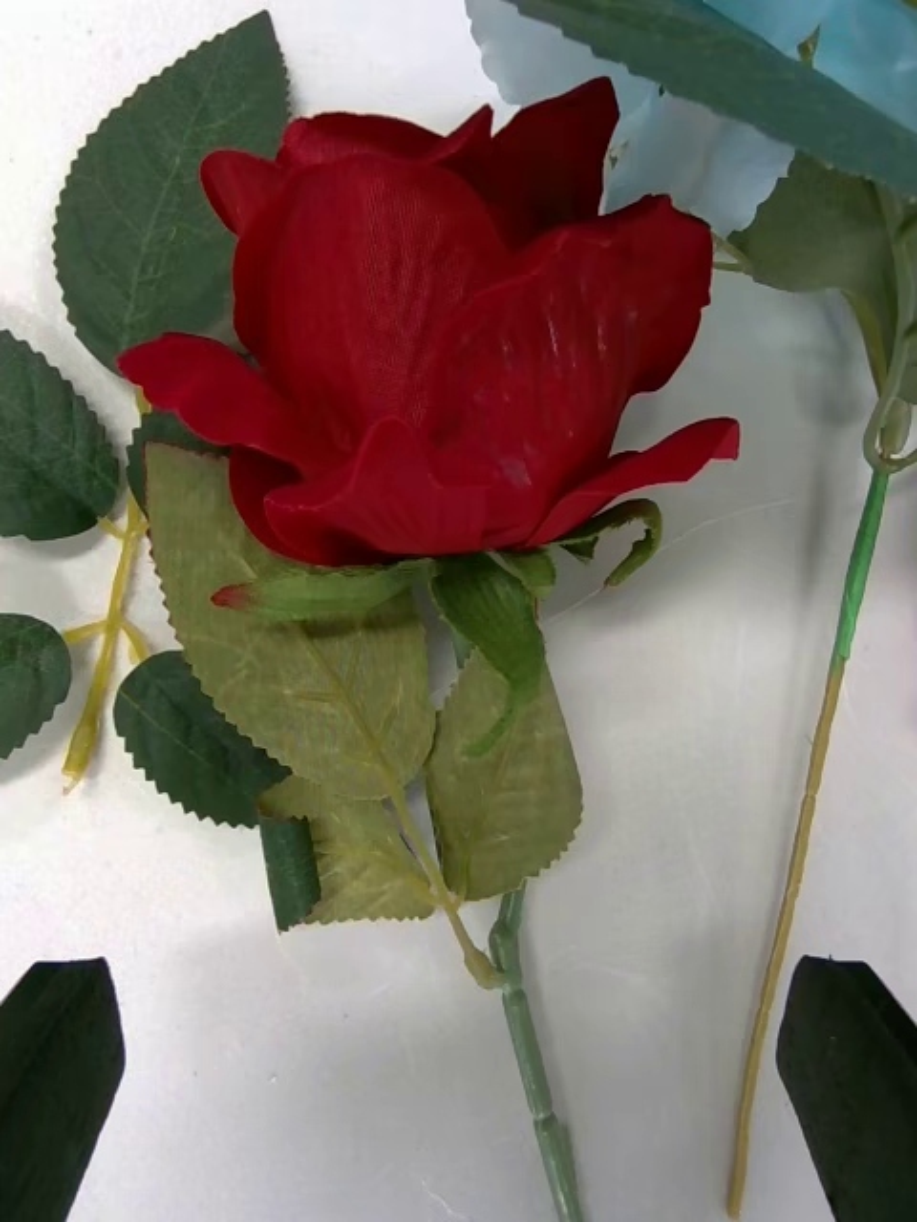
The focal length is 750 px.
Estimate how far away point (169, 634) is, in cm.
14.8
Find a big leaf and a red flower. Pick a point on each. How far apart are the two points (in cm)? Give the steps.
Big leaf: pixel (134, 235), depth: about 14.0 cm
Red flower: pixel (411, 340), depth: about 9.5 cm
Difference in the image plane: about 6.6 cm
Depth difference = 14.0 - 9.5 = 4.5 cm
Straight-line distance = sqrt(difference in the image plane^2 + depth difference^2) = sqrt(6.6^2 + 4.5^2) = 8.0 cm
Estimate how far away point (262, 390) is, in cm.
10.3
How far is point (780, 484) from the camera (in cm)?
16.7
